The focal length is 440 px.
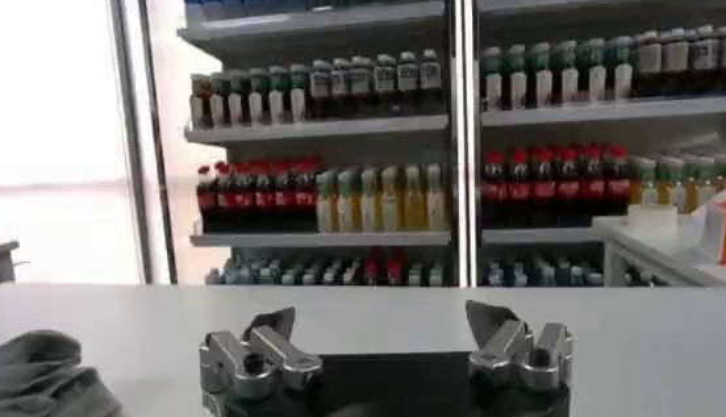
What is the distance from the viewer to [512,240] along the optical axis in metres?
1.291

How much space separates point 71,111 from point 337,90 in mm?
1686

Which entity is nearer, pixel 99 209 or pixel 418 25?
pixel 418 25

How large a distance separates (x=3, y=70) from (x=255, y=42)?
169.3 cm

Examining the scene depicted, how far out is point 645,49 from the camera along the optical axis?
4.059 ft

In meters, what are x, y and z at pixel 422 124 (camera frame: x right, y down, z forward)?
(0.185, -0.259, 1.353)

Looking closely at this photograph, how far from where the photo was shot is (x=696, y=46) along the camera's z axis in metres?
1.209

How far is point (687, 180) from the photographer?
4.026 ft

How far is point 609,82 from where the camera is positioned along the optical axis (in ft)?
4.186

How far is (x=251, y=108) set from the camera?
1486 millimetres

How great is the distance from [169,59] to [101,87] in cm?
41.3

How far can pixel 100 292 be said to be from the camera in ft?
2.303

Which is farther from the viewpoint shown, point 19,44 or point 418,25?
point 19,44

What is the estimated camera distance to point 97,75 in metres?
2.244

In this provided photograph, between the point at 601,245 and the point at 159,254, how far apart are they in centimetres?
206.5

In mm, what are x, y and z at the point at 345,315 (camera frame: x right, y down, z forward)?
(-23, 136, 554)

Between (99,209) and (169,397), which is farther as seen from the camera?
(99,209)

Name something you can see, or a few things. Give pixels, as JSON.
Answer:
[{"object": "clothes", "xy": [25, 383]}]
